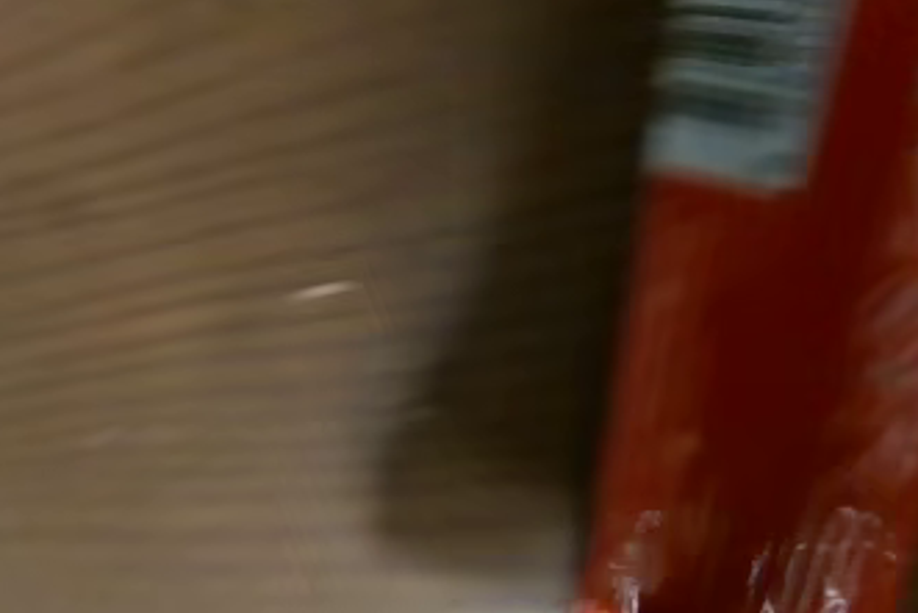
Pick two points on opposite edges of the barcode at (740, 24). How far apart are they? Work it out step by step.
Physical size: about 1.5 cm
Edge pixels: (670, 12), (839, 42)
Size in the image = sqrt((839 - 670)^2 + (42 - 12)^2) = 172 px
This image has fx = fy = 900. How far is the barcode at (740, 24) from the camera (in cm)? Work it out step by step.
Distance from the camera = focal length * physical size / size in the image = 900 * 1.5 / 172 = 7.8 cm
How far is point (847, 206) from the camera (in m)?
0.073
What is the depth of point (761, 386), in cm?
8.0
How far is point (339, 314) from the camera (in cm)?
10.5
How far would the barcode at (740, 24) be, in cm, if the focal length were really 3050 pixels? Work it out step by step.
Distance from the camera = focal length * physical size / size in the image = 3050 * 1.5 / 172 = 26.6 cm
